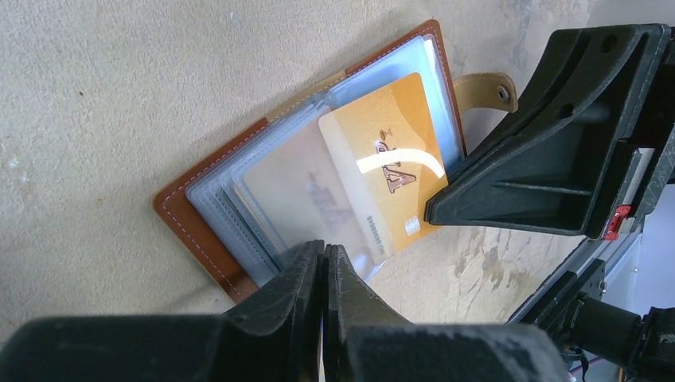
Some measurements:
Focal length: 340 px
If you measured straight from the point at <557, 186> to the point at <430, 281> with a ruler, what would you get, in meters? ~0.109 m.
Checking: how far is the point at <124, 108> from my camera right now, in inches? ~4.6 in.
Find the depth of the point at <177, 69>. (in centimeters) ~12.5 cm.
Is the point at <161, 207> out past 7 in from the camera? No.
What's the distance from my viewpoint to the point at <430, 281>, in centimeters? ~24.8 cm.
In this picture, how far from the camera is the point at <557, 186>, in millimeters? ~178 mm.
